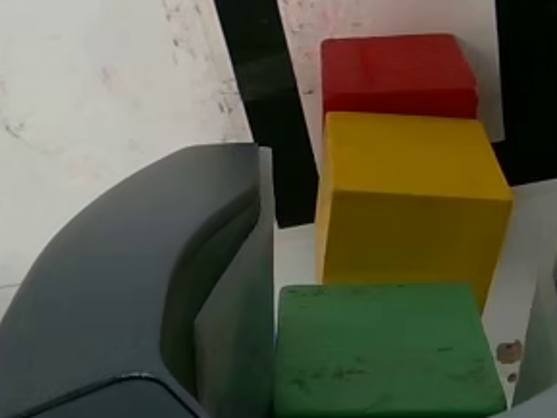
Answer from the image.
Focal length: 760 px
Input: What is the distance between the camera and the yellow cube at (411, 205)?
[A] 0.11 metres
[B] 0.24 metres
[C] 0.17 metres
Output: [C]
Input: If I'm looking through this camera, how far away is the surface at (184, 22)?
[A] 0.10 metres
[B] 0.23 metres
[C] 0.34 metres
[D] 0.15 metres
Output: [B]
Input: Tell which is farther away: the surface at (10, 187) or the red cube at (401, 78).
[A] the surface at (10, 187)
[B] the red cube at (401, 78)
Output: [A]
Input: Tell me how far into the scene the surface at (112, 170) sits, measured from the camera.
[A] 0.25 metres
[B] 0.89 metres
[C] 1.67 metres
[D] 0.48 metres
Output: [A]
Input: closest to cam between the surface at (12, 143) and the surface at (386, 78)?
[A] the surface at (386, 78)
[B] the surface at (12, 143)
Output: [A]
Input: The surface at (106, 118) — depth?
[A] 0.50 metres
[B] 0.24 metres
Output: [B]
